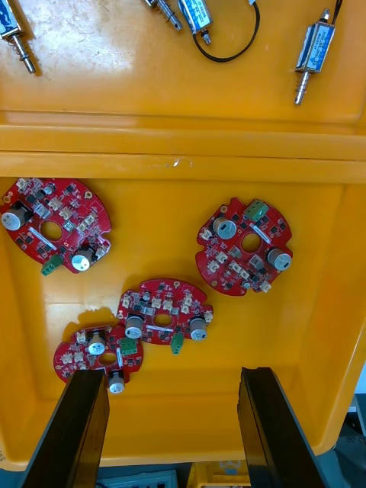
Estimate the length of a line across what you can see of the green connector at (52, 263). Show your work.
True size ≈ 2.1 cm
Opposite edges: (43, 274), (60, 256)
Apparent size = √((60 - 43)² + (274 - 256)²) = 25 px
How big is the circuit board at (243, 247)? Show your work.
True size ≈ 9.0 cm
Opposite edges: (211, 286), (276, 210)
Apparent size = √((276 - 211)² + (286 - 210)²) = 100 px
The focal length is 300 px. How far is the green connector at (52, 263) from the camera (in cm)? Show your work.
Distance = focal length · true size / apparent size = 300 · 2.1 / 25 = 25.2 cm
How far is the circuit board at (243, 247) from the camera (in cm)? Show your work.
Distance = focal length · true size / apparent size = 300 · 9.0 / 100 = 27.0 cm
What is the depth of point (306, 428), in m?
0.319
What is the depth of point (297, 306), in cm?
31.3
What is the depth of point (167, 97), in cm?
22.6
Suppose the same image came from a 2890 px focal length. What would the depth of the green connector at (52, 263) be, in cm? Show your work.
Distance = focal length · true size / apparent size = 2890 · 2.1 / 25 = 242.8 cm
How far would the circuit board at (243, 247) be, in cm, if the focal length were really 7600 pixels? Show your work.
Distance = focal length · true size / apparent size = 7600 · 9.0 / 100 = 684.0 cm
